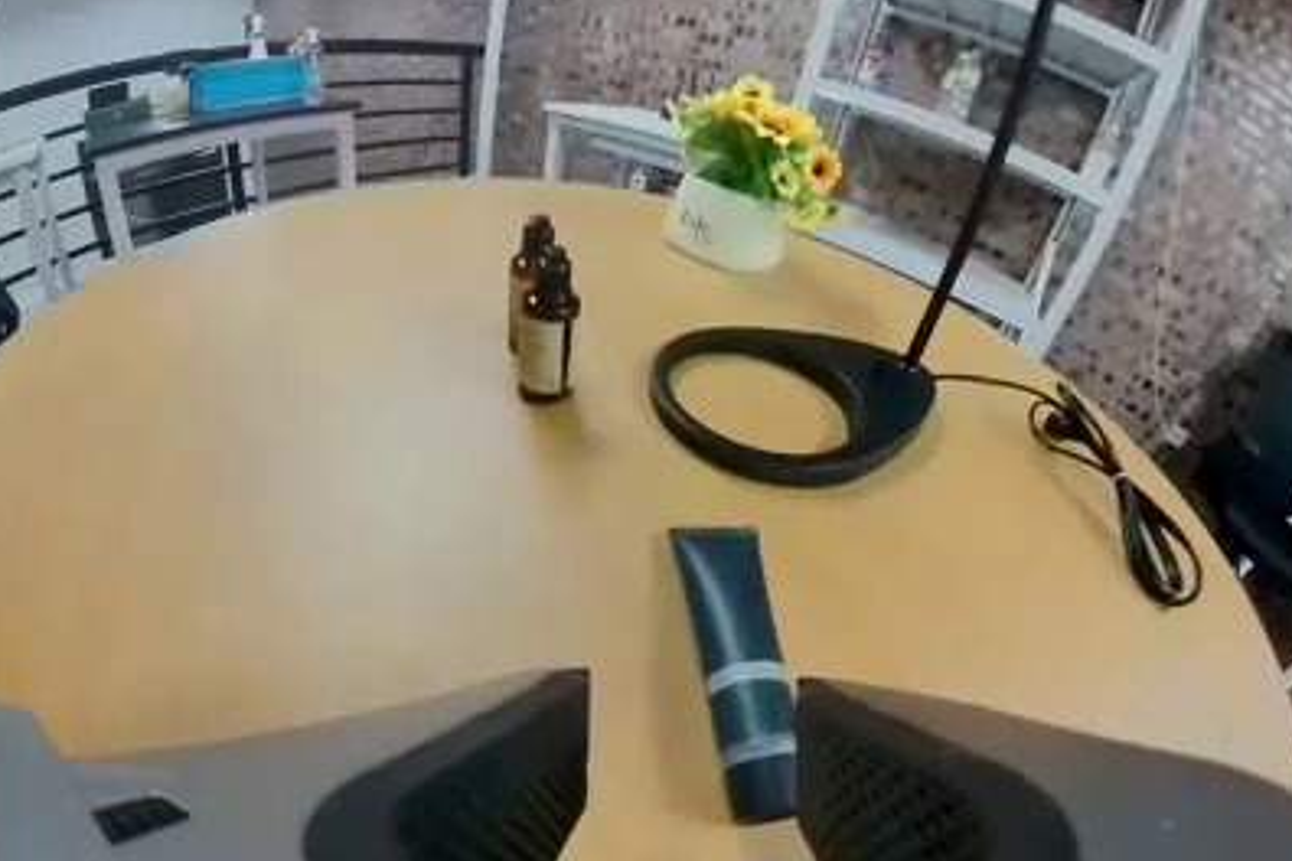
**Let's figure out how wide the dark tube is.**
2.6 cm

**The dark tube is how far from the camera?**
14.8 cm

